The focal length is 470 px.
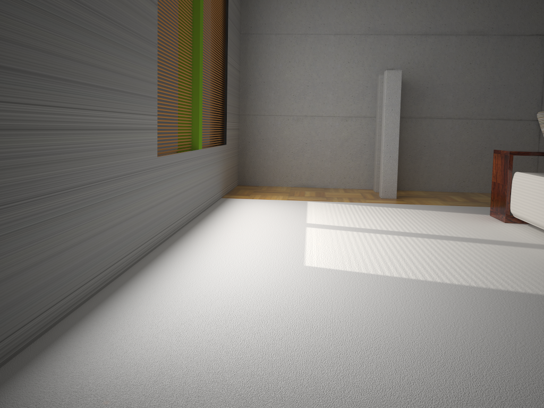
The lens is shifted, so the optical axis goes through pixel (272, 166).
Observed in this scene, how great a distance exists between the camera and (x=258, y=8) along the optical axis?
7.07m

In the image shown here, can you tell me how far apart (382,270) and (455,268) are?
495mm

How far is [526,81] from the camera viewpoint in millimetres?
6832

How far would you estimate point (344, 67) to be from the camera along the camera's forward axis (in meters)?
7.03

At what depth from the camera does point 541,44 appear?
22.2ft

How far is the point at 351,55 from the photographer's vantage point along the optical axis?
23.0ft

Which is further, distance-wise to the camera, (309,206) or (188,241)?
(309,206)

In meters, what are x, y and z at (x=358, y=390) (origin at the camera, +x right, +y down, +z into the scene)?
(0.30, 0.77, 1.61)

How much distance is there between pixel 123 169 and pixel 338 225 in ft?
7.40

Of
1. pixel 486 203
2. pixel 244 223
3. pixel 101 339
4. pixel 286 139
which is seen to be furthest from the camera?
pixel 286 139

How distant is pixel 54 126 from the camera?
203cm

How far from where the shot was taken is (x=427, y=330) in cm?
211

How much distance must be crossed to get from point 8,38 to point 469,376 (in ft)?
6.83

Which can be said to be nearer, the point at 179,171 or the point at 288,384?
the point at 288,384

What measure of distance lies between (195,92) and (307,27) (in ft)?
10.0

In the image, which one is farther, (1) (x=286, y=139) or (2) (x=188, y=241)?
(1) (x=286, y=139)

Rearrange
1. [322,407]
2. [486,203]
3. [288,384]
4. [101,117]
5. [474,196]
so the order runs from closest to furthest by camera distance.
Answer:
[322,407] → [288,384] → [101,117] → [486,203] → [474,196]

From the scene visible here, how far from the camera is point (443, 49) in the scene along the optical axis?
689 centimetres

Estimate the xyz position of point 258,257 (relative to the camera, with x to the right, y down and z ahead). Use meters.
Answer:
(-0.09, 0.63, 3.24)

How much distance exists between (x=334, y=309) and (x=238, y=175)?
504 cm

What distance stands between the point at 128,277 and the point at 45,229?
34.8 inches

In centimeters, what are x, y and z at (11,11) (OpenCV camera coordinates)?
(-95, -56, 171)

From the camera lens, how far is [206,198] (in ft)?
16.7
